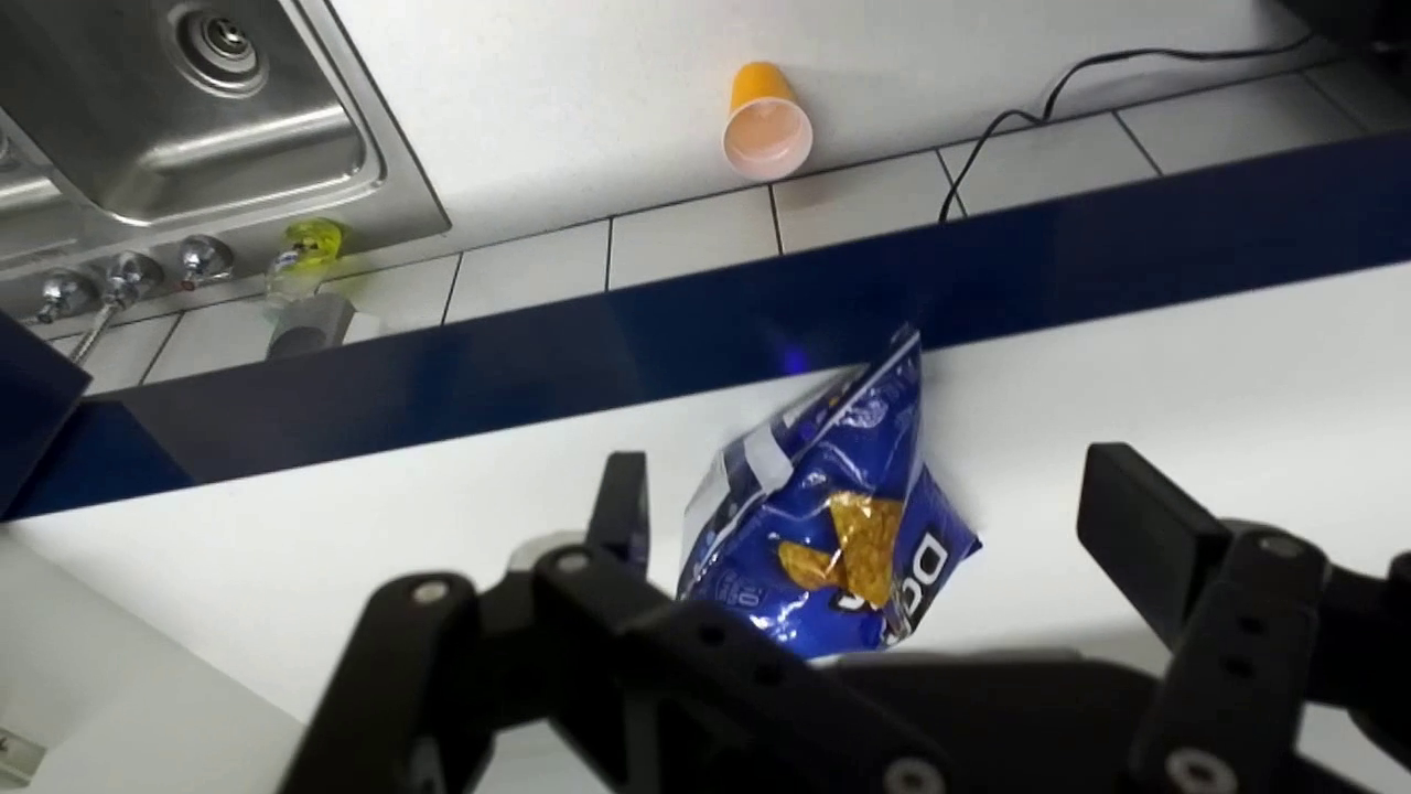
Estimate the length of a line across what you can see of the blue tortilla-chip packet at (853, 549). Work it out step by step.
True size ≈ 9.8 cm
Opposite edges: (768, 420), (909, 634)
Size in the image = √((909 - 768)² + (634 - 420)²) = 256 px
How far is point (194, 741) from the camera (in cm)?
42.0
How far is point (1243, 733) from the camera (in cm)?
7.2
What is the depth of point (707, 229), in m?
0.969
